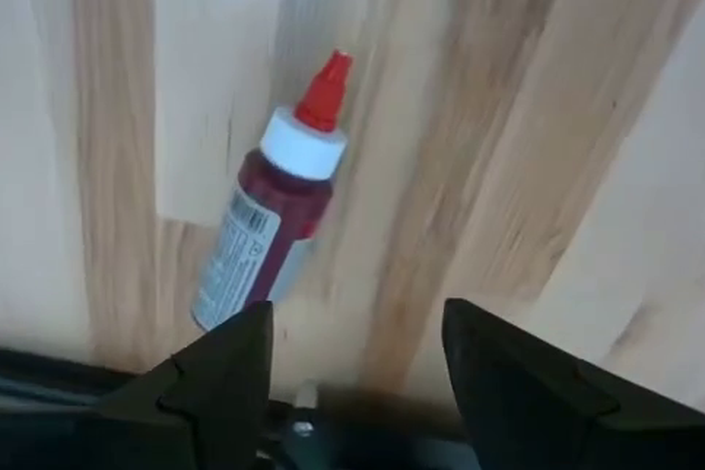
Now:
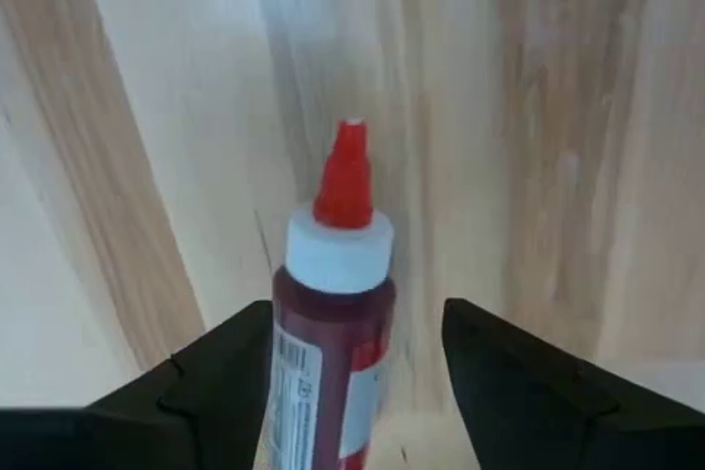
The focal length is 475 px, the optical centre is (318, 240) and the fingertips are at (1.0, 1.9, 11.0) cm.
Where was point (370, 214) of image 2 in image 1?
[335, 124]
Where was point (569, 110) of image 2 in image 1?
[477, 92]
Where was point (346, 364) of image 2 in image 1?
[294, 232]
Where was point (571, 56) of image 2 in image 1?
[488, 54]
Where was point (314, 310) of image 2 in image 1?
[279, 185]
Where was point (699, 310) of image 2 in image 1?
[516, 260]
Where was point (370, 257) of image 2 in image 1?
[326, 155]
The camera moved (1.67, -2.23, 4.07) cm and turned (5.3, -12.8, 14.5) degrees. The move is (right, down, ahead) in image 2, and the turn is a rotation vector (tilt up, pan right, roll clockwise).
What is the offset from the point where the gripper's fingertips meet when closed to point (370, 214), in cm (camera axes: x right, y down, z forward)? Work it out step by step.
Same point in image 1: (335, 124)
Lens distortion: small
Without the rotation = (335, 124) rotated by (-5.3, 12.8, -14.5) degrees = (417, 153)
Parallax in y = 153 − 214 = -61 px
Pixels from centre = 153 − 240 = -87 px
Depth = (focal length × move down − pixels from centre × move ahead) / parallax = (475 × (-2.23) − (-87) × 4.07) / (-61) = (-1059.25 − (-354.09)) / (-61) = -705.16 / (-61) = 11.6 cm
Right of the camera = (x − centre x) × depth / focal length = (370 − 318) × 11.6 / 475 = 1.3 cm
Down from the camera = (y − centre y) × depth / focal length = (214 − 240) × 11.6 / 475 = -0.6 cm
Offset = (right, down, depth) − fingertips = (1.3, -0.6, 11.6) − (1.0, 1.9, 11.0) = (0.3, -2.5, 0.6) cm
If I closed now, would that point be between the fingertips? no
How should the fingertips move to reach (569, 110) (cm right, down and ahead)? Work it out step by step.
Same point in image 1: (477, 92)
Lens distortion: small
Without the rotation = (477, 92) rotated by (-5.3, 12.8, -14.5) degrees = (557, 76)
Parallax in y = 76 − 110 = -34 px
Pixels from centre = 76 − 240 = -164 px
Depth = (focal length × move down − pixels from centre × move ahead) / parallax = (475 × (-2.23) − (-164) × 4.07) / (-34) = (-1059.25 − (-667.48)) / (-34) = -391.77 / (-34) = 11.5 cm
Right of the camera = (x − centre x) × depth / focal length = (569 − 318) × 11.5 / 475 = 6.1 cm
Down from the camera = (y − centre y) × depth / focal length = (110 − 240) × 11.5 / 475 = -3.1 cm
Offset = (right, down, depth) − fingertips = (6.1, -3.1, 11.5) − (1.0, 1.9, 11.0) = (5.1, -5.0, 0.5) cm
If I closed now, would that point be between the fingertips? no
